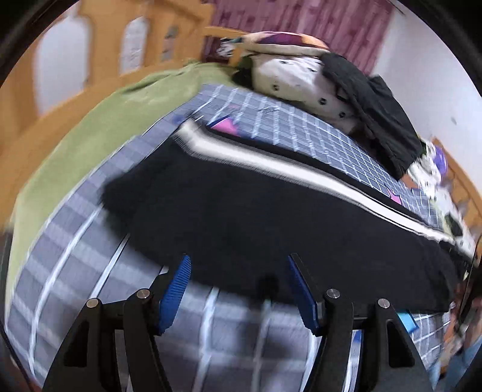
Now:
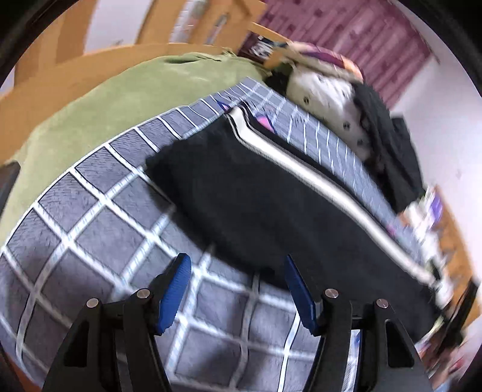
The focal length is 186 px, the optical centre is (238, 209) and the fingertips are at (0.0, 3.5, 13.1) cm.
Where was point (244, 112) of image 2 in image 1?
[193, 124]
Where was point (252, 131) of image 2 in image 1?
[206, 140]
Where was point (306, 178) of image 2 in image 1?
[275, 170]
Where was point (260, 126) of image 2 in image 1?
[218, 132]
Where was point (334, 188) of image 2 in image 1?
[311, 172]
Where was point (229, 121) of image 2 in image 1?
[174, 140]
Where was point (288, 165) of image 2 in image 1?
[252, 162]
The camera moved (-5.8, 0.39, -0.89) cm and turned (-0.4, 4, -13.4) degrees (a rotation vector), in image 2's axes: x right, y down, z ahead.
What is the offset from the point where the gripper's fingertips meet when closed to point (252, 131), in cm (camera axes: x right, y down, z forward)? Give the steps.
In image 1: (206, 140)
Lens distortion: small
Corrected for the turn = (206, 140) rotated by (0.4, -4, 13.4) degrees = (210, 131)
Parallax in x = 210 − 252 = -42 px
Pixels from centre = 210 − 238 = -28 px
Depth = (focal length × move right − pixels from centre × move ahead) / parallax = (186 × (-5.8) − (-28) × (-0.89)) / (-42) = (-1078.8 − 24.92) / (-42) = -1103.72 / (-42) = 26.3 cm
Right of the camera ≈ 2.2 cm
Down from the camera ≈ -11.8 cm
Offset = (right, down, depth) − fingertips = (2.2, -11.8, 26.3) − (0.0, 3.5, 13.1) = (2.2, -15.3, 13.2) cm
Is that point where the fingertips would close? no
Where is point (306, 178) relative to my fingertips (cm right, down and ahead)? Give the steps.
In image 1: (275, 170)
Lens distortion: too large to triangulate
Estimated depth ≈ 25.2 cm
Right of the camera ≈ 9.8 cm
Down from the camera ≈ -4.5 cm
Offset = (right, down, depth) − fingertips = (9.8, -4.5, 25.2) − (0.0, 3.5, 13.1) = (9.8, -8.0, 12.1) cm
Is that point where the fingertips would close? no
